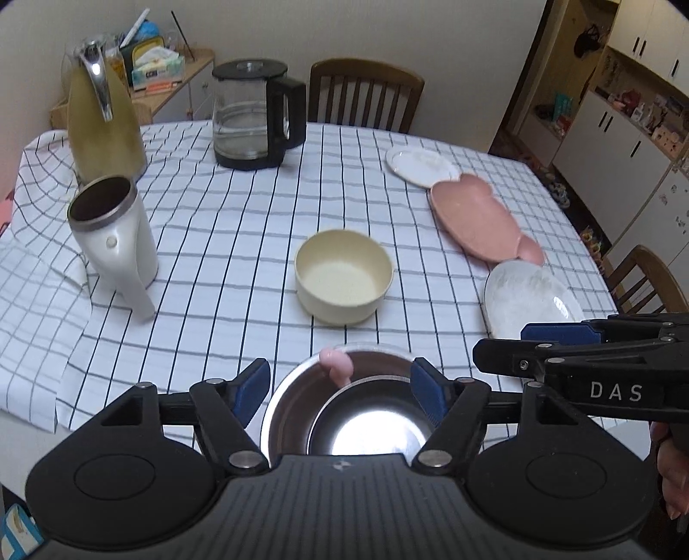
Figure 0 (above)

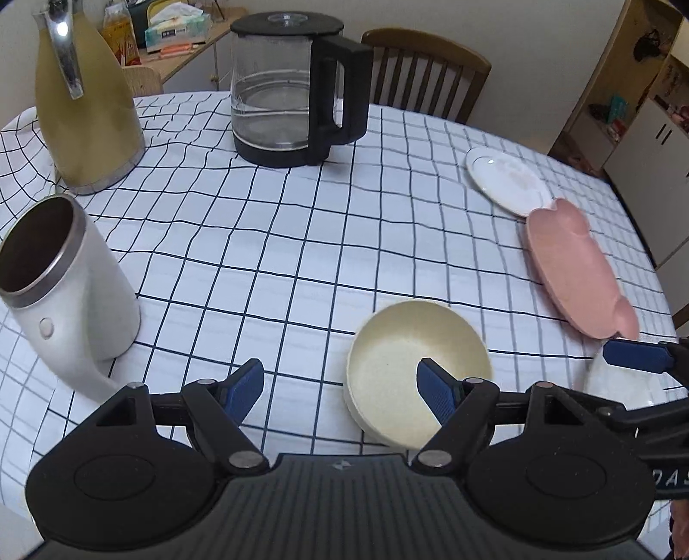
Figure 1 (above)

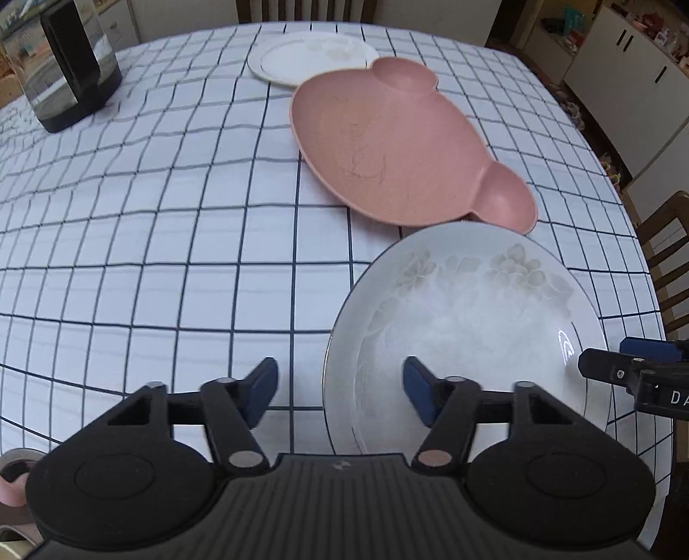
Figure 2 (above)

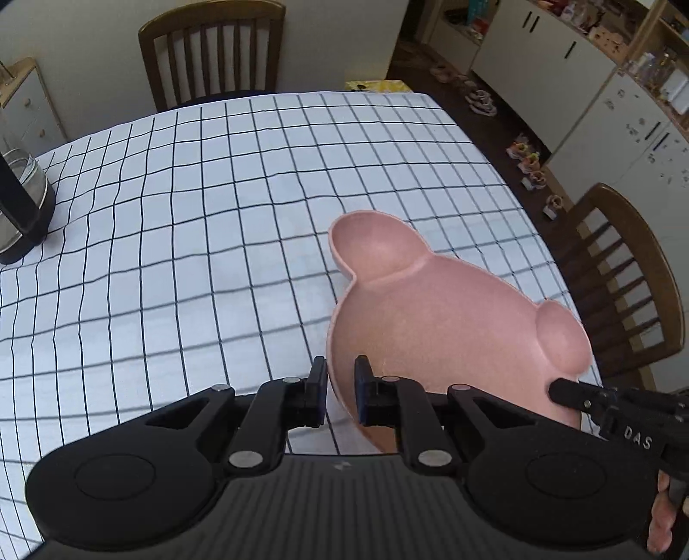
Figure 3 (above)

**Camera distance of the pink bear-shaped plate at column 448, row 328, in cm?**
20.4

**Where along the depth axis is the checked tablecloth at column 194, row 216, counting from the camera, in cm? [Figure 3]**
31.5

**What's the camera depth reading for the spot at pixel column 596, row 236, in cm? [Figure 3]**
59.3

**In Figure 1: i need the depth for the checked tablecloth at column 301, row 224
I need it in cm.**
32.9

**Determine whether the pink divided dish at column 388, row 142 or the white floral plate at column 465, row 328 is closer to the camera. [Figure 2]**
white floral plate

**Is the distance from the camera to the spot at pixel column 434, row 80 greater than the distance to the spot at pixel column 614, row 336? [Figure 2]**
Yep

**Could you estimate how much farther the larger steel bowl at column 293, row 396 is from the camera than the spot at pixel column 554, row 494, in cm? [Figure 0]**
22.6

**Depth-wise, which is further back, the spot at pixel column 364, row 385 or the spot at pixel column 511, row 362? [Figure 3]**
spot at pixel column 511, row 362

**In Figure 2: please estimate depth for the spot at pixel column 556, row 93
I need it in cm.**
158.9

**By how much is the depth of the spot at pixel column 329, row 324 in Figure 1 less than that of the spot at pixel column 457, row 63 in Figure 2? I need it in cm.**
7.2

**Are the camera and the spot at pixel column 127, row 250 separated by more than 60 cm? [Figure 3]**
Nope

